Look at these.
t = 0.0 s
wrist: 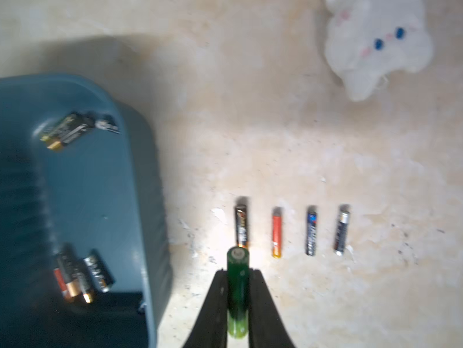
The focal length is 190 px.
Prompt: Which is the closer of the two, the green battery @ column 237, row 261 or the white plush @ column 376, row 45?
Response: green battery

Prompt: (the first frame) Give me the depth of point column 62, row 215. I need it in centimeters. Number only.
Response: 21.8

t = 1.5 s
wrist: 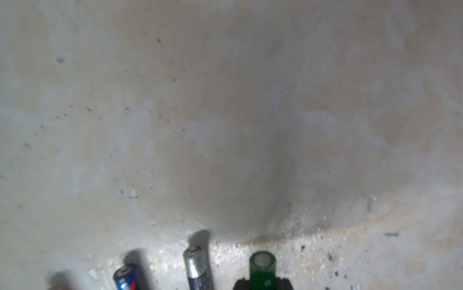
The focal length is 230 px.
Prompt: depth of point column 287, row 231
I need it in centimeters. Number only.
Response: 10.8

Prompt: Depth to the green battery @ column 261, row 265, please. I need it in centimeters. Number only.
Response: 7.8

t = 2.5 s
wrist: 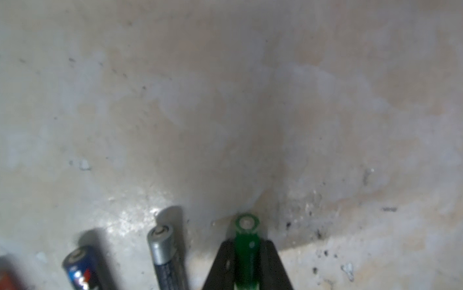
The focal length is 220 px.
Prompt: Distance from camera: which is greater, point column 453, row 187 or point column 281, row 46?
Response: point column 453, row 187

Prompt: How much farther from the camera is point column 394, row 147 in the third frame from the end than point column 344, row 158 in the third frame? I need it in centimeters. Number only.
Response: 10.2

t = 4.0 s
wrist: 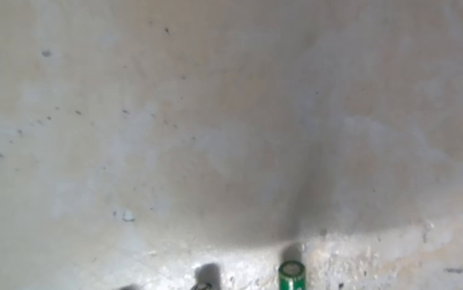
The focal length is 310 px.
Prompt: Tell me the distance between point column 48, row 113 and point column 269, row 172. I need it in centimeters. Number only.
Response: 7.5

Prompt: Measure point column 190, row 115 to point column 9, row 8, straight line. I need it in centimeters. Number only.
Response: 6.2

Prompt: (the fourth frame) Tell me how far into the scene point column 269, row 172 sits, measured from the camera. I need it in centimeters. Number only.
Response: 10.9

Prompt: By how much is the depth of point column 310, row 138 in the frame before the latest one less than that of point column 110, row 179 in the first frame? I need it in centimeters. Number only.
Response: 12.5

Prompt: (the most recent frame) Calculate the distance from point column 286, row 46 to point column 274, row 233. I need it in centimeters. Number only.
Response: 6.2

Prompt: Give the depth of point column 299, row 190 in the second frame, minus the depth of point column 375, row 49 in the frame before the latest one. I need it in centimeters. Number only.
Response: 2.8

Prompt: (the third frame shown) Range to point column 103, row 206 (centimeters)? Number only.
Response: 8.8

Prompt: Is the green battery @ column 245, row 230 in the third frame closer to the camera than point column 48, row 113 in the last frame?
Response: yes

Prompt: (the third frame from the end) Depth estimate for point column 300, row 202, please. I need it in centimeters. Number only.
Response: 10.5

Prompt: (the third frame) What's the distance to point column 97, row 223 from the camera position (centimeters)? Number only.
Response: 9.0

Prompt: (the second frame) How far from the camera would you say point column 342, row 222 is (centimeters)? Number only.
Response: 10.7

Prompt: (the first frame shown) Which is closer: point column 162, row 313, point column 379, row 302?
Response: point column 162, row 313

